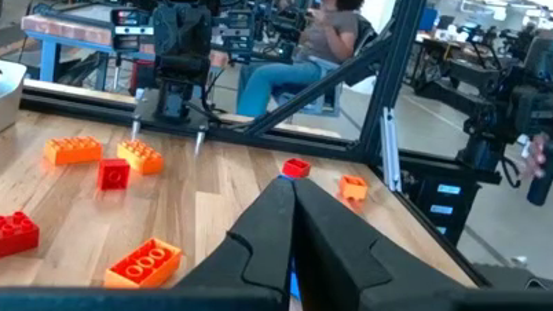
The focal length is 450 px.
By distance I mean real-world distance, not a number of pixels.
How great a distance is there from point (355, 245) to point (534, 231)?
3.416 metres

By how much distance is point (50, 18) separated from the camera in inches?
64.81

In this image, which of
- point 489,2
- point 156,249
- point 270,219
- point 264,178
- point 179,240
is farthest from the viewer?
point 489,2

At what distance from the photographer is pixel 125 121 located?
738 mm

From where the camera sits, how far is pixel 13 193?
46.9 centimetres

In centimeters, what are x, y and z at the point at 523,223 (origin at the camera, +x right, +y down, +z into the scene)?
(167.4, 45.8, 312.2)

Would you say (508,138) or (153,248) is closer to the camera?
(153,248)

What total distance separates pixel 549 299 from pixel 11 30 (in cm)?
518.7

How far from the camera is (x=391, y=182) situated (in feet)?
2.470

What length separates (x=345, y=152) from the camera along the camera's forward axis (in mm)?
828

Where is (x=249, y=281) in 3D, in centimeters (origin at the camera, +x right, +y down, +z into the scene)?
(-0.4, 1.7, 6.2)

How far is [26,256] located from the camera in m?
0.383

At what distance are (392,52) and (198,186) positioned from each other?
0.413 m

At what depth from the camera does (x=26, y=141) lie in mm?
595

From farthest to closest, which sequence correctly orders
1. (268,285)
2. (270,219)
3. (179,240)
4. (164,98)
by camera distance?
(164,98)
(179,240)
(270,219)
(268,285)

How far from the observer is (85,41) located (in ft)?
5.332

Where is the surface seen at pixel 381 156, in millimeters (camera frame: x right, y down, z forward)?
(188, 0, 813)

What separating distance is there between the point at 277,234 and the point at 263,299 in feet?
0.126

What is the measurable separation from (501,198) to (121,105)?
131.78 inches

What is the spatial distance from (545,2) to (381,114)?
4653 mm

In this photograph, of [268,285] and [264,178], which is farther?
[264,178]

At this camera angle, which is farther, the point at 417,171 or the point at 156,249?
the point at 417,171

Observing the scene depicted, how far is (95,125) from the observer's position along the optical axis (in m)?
0.702
